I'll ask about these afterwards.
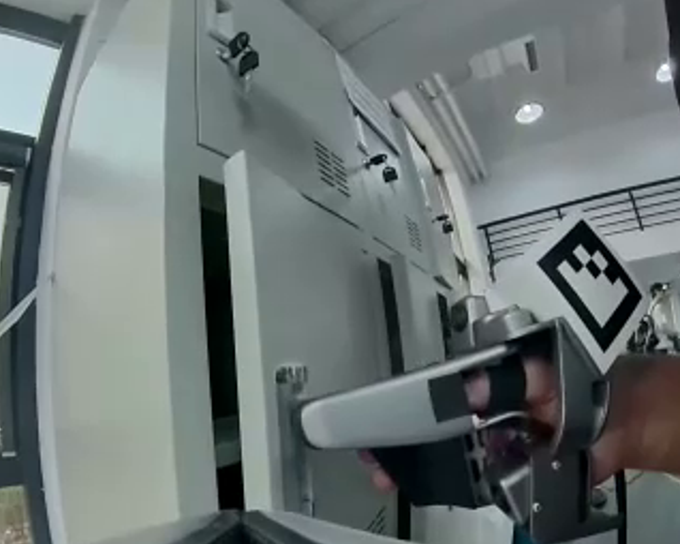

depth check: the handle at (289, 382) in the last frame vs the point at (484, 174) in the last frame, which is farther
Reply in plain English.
Ranking the handle at (289, 382) in the last frame and the point at (484, 174) in the last frame by depth, the farther comes out as the point at (484, 174) in the last frame.
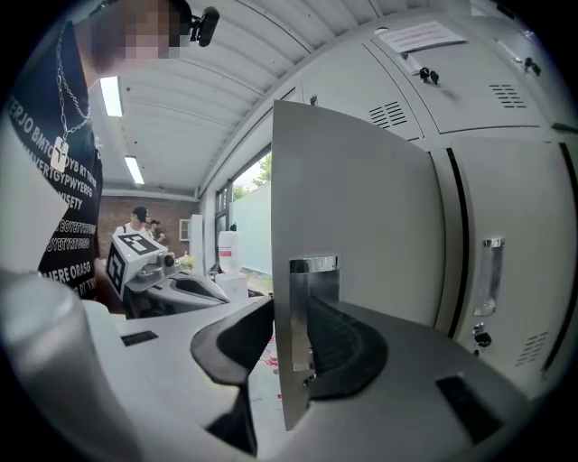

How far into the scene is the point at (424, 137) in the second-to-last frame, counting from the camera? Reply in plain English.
The z-distance from the camera to the point at (424, 137) in the second-to-last frame is 584.8cm.
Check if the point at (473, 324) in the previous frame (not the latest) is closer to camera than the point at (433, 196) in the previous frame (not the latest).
Yes
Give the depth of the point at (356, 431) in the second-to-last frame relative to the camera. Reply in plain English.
As far as I can tell, the point at (356, 431) in the second-to-last frame is 14.9cm from the camera.
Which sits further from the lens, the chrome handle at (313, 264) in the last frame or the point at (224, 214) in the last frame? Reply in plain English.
Out of the point at (224, 214) in the last frame and the chrome handle at (313, 264) in the last frame, the one further from the camera is the point at (224, 214) in the last frame.
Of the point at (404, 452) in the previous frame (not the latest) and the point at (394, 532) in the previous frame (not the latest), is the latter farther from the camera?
Yes
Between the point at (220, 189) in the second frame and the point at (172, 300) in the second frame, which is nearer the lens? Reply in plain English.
When the point at (172, 300) in the second frame and the point at (220, 189) in the second frame are compared by distance to the camera, the closer is the point at (172, 300) in the second frame.
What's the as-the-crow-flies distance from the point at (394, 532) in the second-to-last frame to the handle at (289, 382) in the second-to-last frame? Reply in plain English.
The segment joining the point at (394, 532) in the second-to-last frame and the handle at (289, 382) in the second-to-last frame has a length of 31.8cm.
